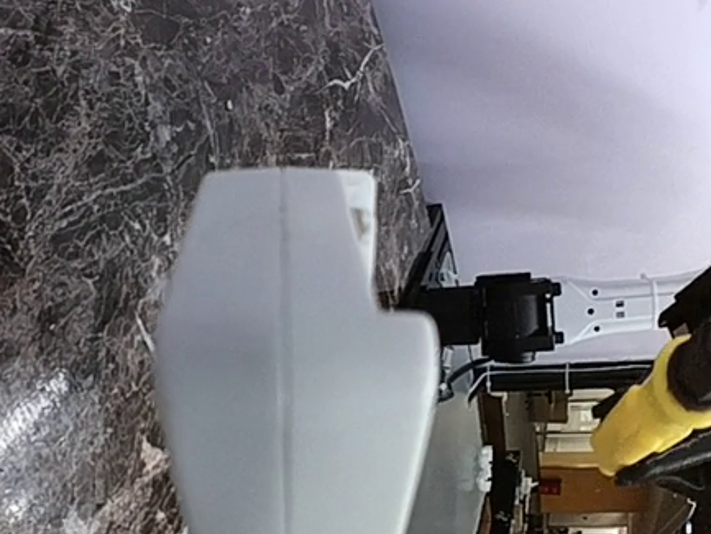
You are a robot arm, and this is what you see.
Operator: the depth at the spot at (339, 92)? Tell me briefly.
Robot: Roughly 47.2cm.
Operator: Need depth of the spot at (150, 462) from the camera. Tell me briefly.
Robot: The spot at (150, 462) sits about 22.7cm away.
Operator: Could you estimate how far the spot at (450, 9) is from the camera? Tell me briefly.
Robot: The camera is 63.6cm from the spot at (450, 9).
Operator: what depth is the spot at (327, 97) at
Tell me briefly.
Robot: I'd estimate 44.8cm.
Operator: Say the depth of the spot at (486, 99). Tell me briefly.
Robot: The spot at (486, 99) sits about 68.1cm away.
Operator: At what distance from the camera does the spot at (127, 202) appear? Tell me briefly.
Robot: It's 23.1cm away.
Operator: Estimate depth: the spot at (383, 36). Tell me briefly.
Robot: Approximately 67.0cm.
